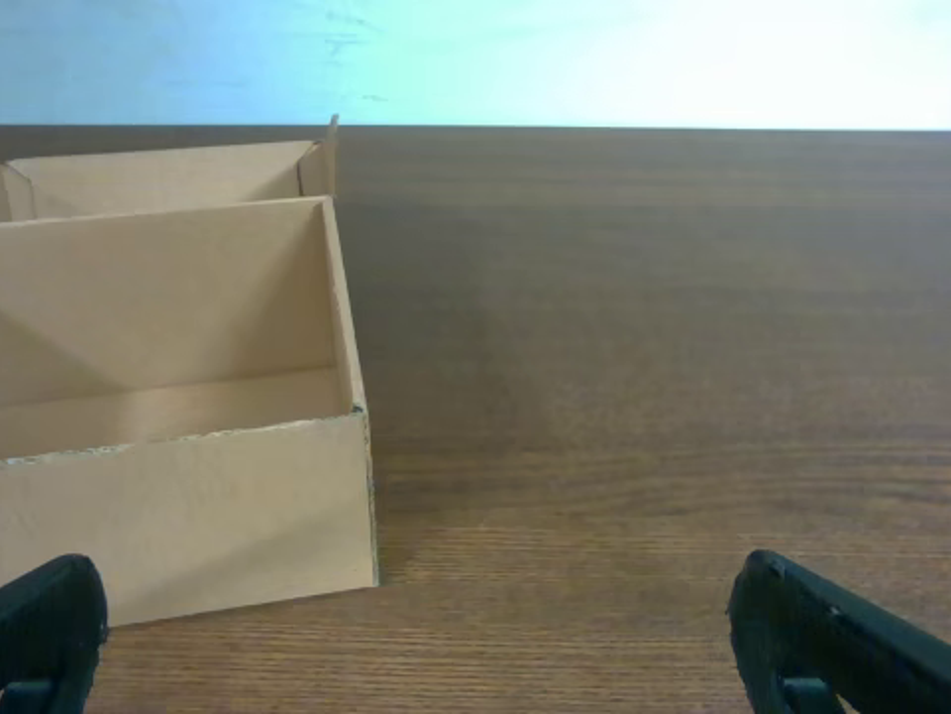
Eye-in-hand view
Input: From the jaws, how far left or right is the container at (84, 522)? In cm, please. Digits only. Positive means right.
Output: -10.2
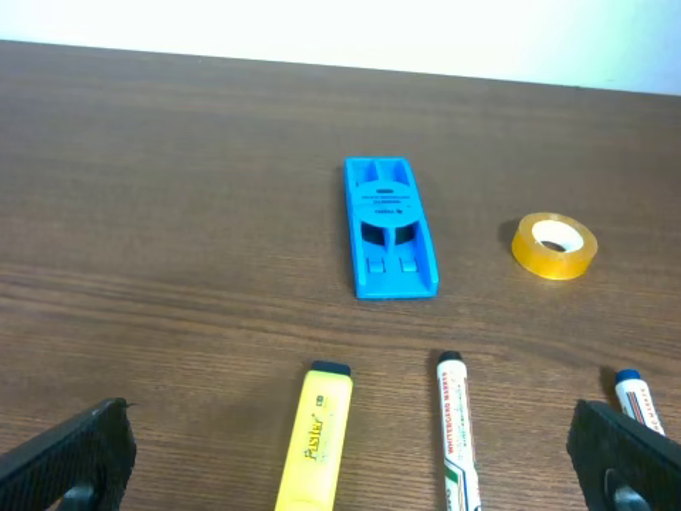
Input: From the jaws, how far left or right is the tape at (556, 246)? In cm, please. Digits only. Positive means right.
Output: 14.7
